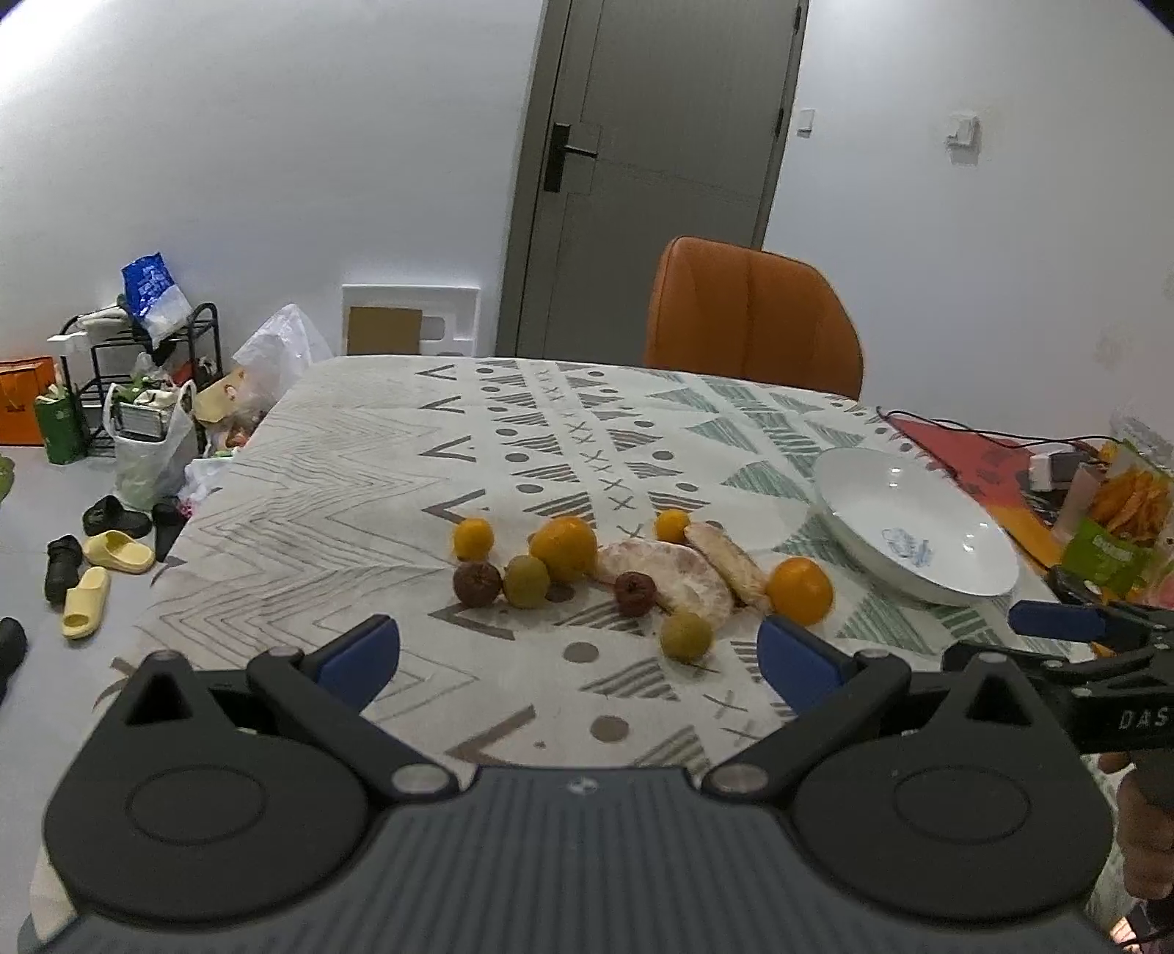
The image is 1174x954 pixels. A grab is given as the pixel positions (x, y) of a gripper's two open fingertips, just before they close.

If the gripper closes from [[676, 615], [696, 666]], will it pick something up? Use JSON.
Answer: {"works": true}

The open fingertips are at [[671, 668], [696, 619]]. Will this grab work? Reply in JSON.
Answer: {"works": true}

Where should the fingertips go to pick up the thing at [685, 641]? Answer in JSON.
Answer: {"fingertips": [[647, 623], [725, 650]]}

